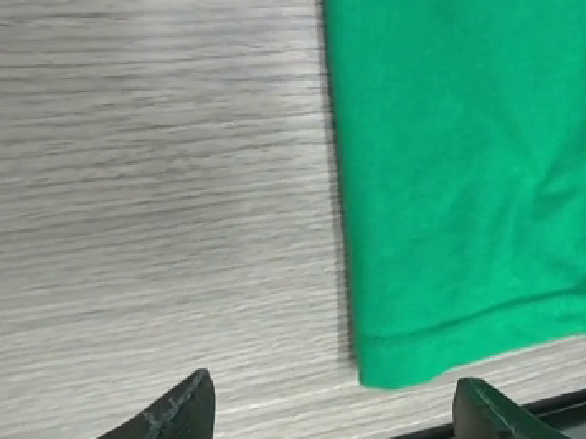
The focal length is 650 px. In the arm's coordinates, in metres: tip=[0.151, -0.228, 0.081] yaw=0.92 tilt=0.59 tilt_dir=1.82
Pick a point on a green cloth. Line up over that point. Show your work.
Green cloth: pixel (562, 83)
Where the gripper would land: (255, 285)
Error right in the picture ~ 0.105 m
Error up in the picture ~ 0.060 m
Picture right, in the arm's axes = (cos(yaw), sin(yaw)) = (cos(0.92), sin(0.92)) = (0.606, 0.796)
Picture up, in the arm's axes = (-sin(yaw), cos(yaw)) = (-0.796, 0.606)
Move = error right * picture right + error up * picture up = 0.105 * (0.606, 0.796) + 0.060 * (-0.796, 0.606) = (0.016, 0.120) m
Goal = tip + move = (0.151, -0.228) + (0.016, 0.120) = (0.167, -0.108) m
Length of the move = sqrt(0.016**2 + 0.120**2) = 0.121 m
Lined up before the move (within 0.02 m)? 0.121 >= 0.02, so no
